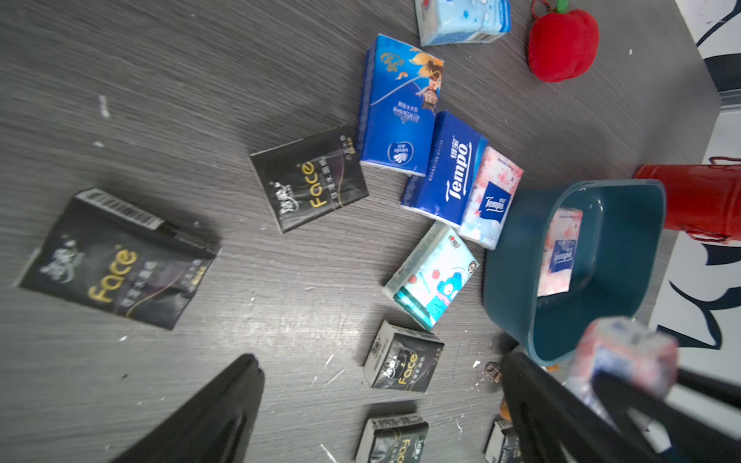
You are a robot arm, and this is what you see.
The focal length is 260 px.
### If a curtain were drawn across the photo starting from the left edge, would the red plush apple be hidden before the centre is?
no

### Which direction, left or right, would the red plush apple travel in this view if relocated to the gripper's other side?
left

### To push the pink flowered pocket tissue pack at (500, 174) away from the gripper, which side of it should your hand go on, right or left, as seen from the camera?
left

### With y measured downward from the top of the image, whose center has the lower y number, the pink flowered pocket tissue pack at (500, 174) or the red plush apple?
the red plush apple

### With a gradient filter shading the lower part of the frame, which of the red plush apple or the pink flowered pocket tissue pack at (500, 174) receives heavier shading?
the pink flowered pocket tissue pack

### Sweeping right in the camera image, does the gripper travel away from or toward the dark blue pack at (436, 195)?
toward

